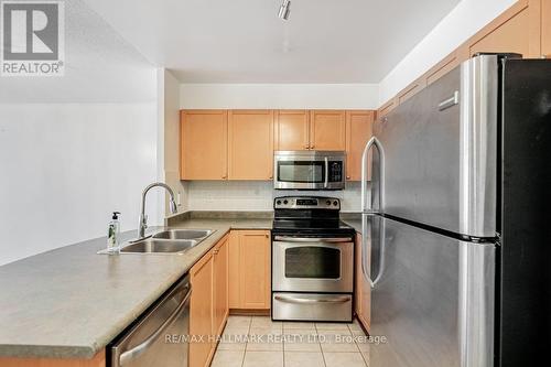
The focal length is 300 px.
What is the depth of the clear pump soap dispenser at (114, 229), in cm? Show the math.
Edges: (114, 211), (113, 251)
Actual size ≈ 24.9 cm
Apparent size = √((114 - 113)² + (251 - 211)²) = 40 px
Distance from the camera = focal length · actual size / apparent size = 300 · 24.9 / 40 = 186.8 cm
